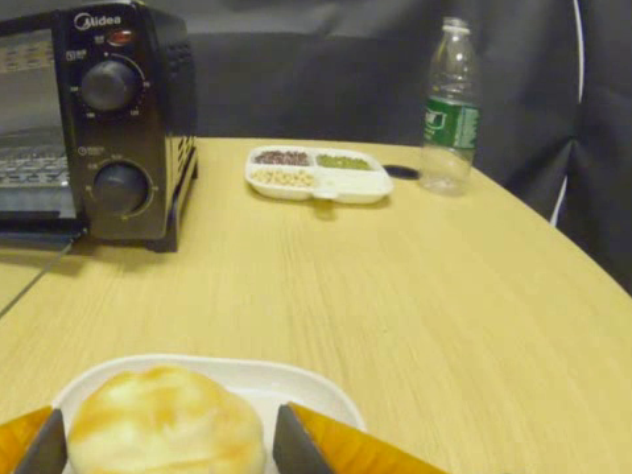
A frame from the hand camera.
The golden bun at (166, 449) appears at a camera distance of 11.3 centimeters.
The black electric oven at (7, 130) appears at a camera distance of 39.9 centimeters.
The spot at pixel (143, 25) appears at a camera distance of 21.4 centimeters.
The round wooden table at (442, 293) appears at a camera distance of 29.3 centimeters.
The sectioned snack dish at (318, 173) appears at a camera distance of 45.2 centimeters.
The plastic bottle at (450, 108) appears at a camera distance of 41.7 centimeters.
